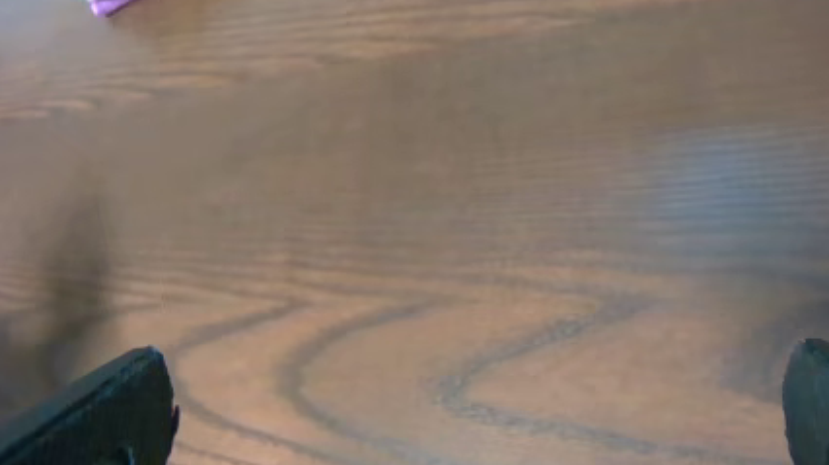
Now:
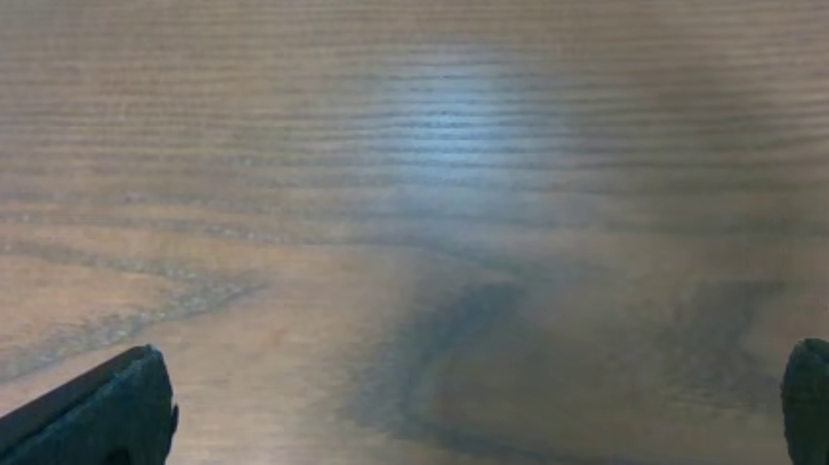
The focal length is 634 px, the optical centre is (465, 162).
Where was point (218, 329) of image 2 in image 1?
[629, 330]
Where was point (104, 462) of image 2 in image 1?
on the gripper
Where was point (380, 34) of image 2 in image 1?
[707, 120]
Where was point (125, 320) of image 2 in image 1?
[570, 323]
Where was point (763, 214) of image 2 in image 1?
out of view
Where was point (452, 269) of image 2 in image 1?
[788, 289]
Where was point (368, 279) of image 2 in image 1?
[726, 297]
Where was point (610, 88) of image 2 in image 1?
out of view
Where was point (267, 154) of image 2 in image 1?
[640, 213]
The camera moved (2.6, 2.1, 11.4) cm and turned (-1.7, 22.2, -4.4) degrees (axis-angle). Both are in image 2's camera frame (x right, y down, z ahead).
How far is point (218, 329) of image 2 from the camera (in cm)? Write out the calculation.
Match in image 1: (629, 330)
Lens distortion: small
Corrected for the turn = (629, 330) rotated by (1.7, -22.2, 4.4) degrees = (367, 309)
Disparity in x = 367 - 218 = 149 px
Pixels from centre = 367 - 465 = -98 px
Depth = (focal length * move right - pixels from centre * move ahead) / disparity = (634 * 2.6 - (-98) * 11.4) / 149 = (1648.4 - (-1117.2)) / 149 = 2765.6 / 149 = 18.6 cm
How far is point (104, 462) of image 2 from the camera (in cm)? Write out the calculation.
Match in image 1: it moves with the camera, so can't triangulate
Estimated depth ~ 8.3 cm
